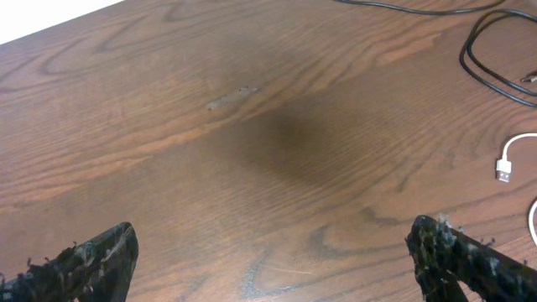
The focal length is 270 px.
- end effector to the small plug located at <502, 164> axial: 22.9 centimetres
- side offset the small plug located at <502, 164>: Right: 29.4 centimetres
